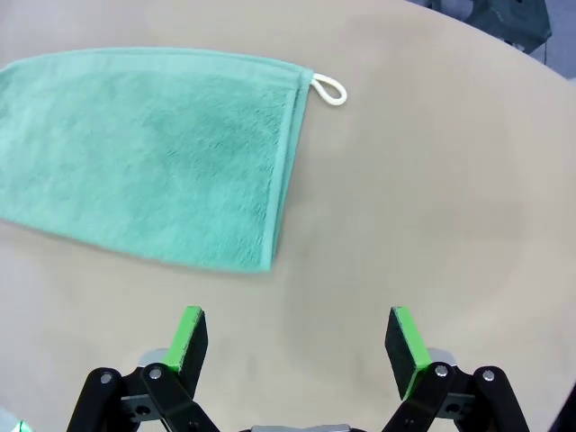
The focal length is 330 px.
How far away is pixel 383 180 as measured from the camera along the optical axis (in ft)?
0.829

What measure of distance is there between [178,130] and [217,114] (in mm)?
35

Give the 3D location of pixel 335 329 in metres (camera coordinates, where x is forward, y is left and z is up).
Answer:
(0.270, -0.039, -0.092)

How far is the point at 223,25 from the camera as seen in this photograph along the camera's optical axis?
235 millimetres

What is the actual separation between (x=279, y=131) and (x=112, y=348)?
10.34 inches

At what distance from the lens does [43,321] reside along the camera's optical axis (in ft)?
0.902

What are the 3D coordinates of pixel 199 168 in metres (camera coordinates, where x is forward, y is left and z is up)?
(0.251, 0.073, 0.044)

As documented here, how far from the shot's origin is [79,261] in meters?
0.264

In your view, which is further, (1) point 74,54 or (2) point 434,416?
(1) point 74,54

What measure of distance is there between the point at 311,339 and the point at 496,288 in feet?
0.603

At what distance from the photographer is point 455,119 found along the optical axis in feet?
0.803

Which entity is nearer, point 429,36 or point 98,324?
point 429,36

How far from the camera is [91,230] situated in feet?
0.848

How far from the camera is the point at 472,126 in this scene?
24.5 centimetres

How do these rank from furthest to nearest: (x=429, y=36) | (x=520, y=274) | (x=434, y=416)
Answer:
1. (x=520, y=274)
2. (x=429, y=36)
3. (x=434, y=416)

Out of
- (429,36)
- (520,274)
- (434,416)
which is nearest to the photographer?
(434,416)

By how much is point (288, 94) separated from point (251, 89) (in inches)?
1.17

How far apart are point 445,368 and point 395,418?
0.091 feet

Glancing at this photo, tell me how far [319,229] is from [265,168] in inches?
2.51

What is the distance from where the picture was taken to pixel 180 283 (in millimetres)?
266

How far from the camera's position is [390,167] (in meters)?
0.251

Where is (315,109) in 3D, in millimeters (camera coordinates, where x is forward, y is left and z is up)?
(245, -20, 90)

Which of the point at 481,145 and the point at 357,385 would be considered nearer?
the point at 481,145
